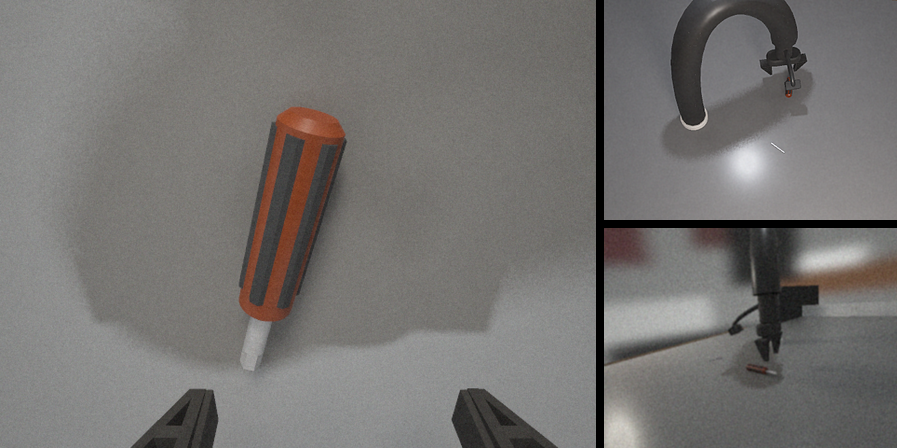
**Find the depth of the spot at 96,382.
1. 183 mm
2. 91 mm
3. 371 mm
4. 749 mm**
1

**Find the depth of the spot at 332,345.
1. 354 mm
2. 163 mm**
2

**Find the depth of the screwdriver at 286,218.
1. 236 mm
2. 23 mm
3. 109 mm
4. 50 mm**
3

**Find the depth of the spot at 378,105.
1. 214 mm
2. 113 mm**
2

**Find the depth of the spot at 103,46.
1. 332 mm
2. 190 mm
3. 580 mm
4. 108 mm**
4

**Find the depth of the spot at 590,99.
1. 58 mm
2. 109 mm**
2

